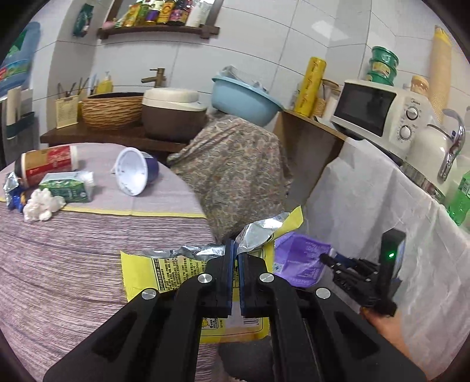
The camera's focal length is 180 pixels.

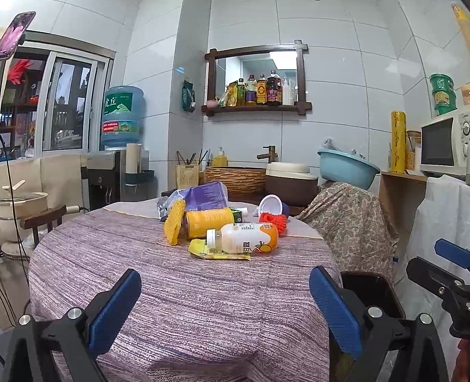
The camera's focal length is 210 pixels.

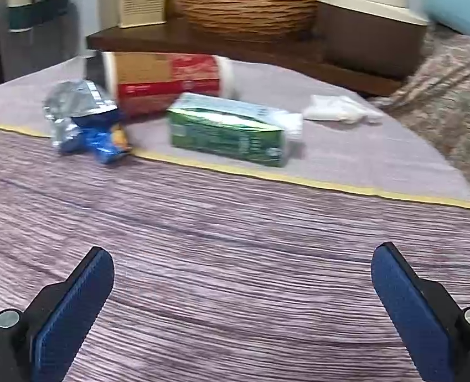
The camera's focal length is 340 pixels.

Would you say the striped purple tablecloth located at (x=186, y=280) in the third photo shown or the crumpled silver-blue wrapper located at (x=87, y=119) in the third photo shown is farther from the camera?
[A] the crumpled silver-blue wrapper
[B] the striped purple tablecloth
A
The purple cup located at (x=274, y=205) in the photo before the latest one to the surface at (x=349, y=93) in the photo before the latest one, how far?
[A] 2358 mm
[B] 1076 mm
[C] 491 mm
B
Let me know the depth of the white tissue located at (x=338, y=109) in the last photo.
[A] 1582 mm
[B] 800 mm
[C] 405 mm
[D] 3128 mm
C
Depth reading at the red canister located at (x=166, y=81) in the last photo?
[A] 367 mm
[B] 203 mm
A
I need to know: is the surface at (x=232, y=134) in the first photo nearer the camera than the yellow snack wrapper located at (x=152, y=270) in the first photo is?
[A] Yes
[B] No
B
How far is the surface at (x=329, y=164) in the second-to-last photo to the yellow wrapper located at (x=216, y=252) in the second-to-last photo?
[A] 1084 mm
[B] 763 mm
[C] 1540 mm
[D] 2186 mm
B
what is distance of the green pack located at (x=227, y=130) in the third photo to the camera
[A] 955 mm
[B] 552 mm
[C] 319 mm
C
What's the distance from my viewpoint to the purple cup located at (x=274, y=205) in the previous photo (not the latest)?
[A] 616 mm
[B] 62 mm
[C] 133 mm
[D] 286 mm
A
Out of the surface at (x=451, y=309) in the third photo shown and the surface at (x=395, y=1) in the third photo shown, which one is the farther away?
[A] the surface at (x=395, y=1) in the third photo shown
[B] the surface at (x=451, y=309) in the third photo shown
A
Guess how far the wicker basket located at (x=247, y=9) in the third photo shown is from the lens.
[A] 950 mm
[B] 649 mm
B
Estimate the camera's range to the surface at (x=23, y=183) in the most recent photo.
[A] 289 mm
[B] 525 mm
A
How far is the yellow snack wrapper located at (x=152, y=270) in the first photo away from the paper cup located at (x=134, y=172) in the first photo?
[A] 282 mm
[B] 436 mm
A
